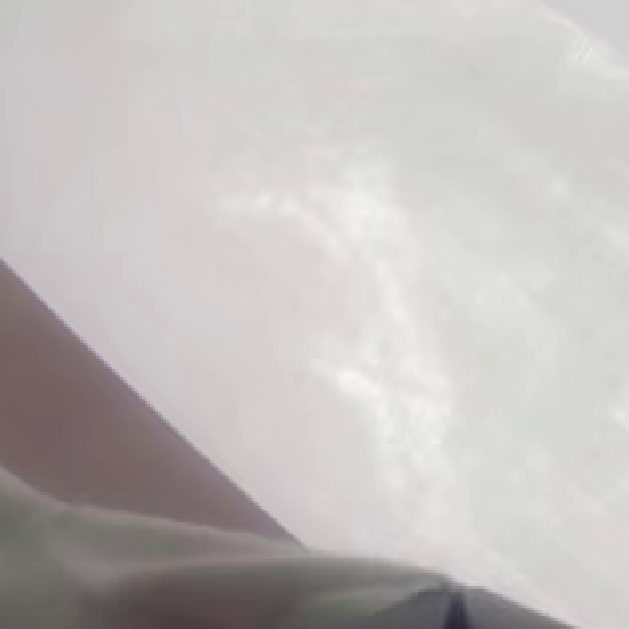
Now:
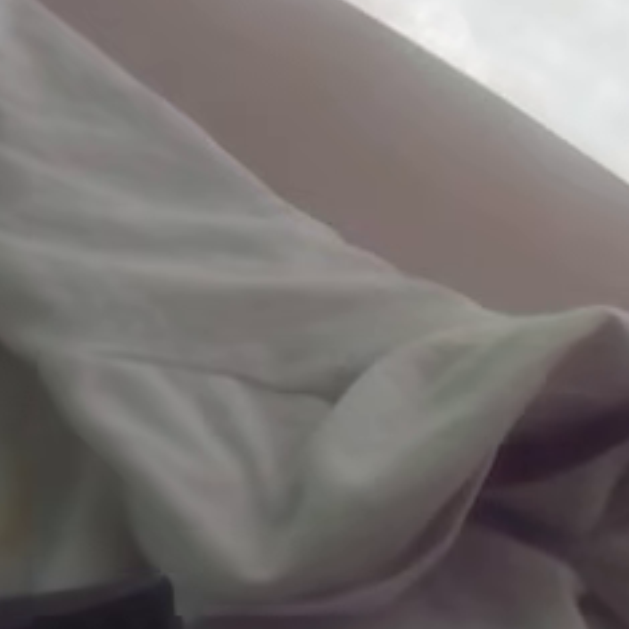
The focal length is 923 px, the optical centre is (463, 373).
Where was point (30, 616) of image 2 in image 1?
on the gripper
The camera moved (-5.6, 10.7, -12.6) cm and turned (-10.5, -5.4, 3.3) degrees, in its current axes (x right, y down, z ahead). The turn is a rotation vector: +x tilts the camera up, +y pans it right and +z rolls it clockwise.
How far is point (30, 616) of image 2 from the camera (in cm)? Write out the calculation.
Match in image 1: it moves with the camera, so can't triangulate
Depth ≈ 7.4 cm
